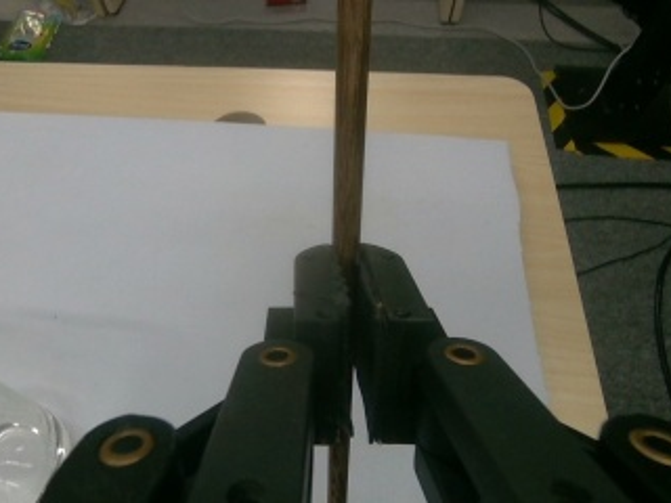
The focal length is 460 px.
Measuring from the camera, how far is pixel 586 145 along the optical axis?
4.252 ft

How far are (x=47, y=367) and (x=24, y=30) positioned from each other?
5.719 ft

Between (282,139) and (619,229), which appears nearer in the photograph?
(282,139)

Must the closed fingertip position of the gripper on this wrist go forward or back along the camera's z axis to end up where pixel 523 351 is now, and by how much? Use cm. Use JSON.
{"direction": "forward", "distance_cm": 15.2}

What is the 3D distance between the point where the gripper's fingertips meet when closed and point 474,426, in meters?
0.06

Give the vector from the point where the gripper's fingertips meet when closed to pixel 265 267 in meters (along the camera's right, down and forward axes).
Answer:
(-0.046, 0.003, 0.175)

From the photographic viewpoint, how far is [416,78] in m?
0.42

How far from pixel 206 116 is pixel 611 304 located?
1014mm

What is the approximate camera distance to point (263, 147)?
33.9 centimetres

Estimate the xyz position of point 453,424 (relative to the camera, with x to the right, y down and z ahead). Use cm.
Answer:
(1.6, 2.3, 6.1)

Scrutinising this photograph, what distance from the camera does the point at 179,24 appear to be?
5.131ft

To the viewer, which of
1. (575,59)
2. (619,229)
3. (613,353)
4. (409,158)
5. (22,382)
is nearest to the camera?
(22,382)

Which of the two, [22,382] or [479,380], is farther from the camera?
[22,382]

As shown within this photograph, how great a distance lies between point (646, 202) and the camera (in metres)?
1.21

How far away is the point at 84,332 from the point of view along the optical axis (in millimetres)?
262

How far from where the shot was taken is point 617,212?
1.19 m

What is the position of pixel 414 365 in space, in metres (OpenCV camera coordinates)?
(0.013, 0.019, 0.077)

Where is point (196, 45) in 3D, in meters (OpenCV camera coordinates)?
(-0.469, -0.694, 1.497)

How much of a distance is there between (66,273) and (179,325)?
0.09 meters

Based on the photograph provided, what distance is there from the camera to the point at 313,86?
40.9 centimetres

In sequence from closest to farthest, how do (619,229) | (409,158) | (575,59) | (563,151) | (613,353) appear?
(409,158), (613,353), (619,229), (563,151), (575,59)

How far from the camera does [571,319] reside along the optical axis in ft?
0.97

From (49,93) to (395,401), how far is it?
1.504 feet

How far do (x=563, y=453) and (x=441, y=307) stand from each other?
228 millimetres

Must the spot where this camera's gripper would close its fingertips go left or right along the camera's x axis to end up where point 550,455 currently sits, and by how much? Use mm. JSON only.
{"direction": "right", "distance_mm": 23}

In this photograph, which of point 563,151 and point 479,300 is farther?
point 563,151

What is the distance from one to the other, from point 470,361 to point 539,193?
1.022ft
